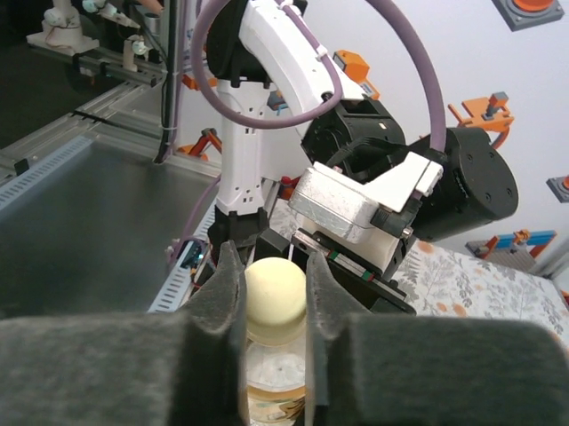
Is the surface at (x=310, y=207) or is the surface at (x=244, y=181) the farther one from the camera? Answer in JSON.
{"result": "surface at (x=244, y=181)"}
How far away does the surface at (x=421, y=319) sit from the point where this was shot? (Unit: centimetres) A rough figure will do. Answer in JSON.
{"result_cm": 3}
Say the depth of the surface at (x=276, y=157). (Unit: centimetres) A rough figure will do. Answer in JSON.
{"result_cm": 86}
